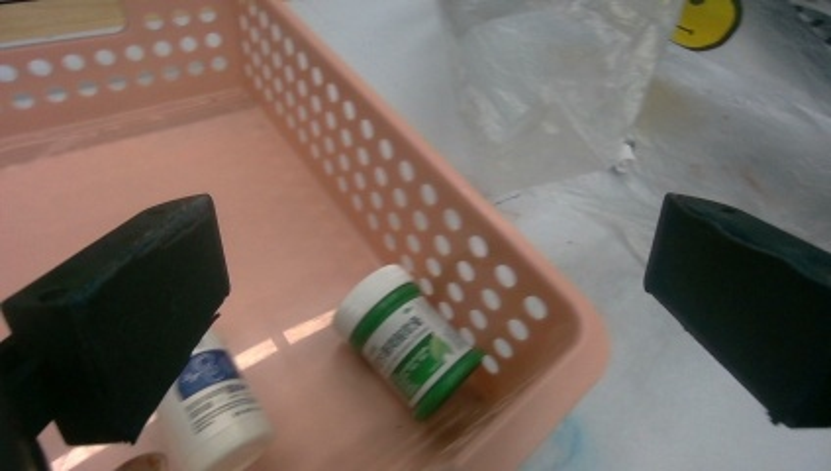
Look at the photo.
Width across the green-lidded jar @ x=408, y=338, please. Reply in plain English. Roughly 0.034 m.
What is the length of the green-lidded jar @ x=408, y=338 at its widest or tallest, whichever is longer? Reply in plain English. It measures roughly 0.055 m.
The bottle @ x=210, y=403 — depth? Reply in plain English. 0.143 m or so.
